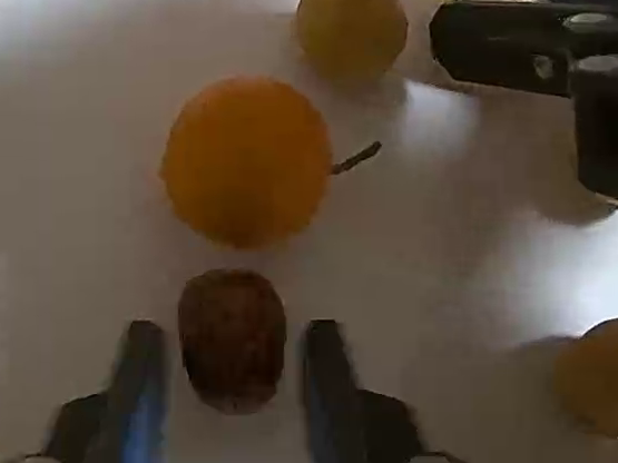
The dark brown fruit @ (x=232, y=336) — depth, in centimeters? Approximately 11.6 centimeters
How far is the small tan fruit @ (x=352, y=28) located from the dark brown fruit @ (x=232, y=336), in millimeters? Approximately 73 millimeters
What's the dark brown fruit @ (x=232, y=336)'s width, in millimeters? Approximately 19 millimeters
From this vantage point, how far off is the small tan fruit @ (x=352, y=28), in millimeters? Approximately 148 millimeters
